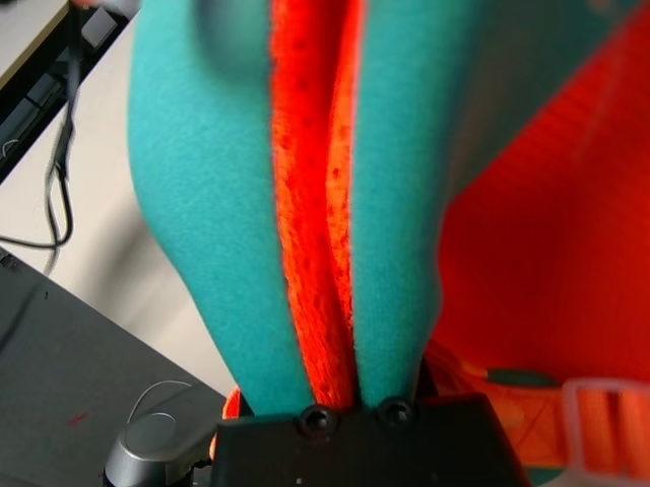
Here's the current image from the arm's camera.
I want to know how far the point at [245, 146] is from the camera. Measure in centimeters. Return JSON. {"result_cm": 6.2}
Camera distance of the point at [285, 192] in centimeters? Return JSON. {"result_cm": 6.3}
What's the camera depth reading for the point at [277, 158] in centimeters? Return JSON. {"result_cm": 6.2}
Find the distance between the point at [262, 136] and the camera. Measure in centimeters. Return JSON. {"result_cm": 6.2}
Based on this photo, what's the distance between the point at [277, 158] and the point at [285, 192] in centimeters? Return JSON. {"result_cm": 0.5}
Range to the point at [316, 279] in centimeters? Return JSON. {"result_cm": 6.7}
